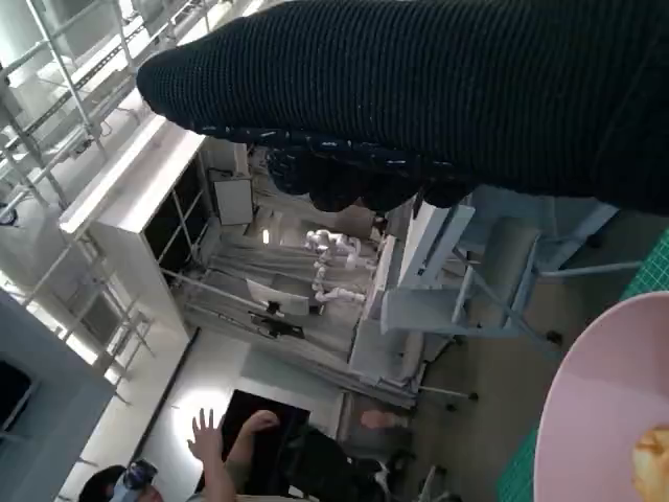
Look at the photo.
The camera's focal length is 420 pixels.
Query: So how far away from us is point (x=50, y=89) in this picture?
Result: about 2.88m
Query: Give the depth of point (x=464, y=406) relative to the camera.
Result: about 2.96m
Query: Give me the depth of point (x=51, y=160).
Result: about 2.67m
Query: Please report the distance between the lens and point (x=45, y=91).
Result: about 2.84m
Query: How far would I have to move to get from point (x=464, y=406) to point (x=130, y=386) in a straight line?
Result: about 3.34m
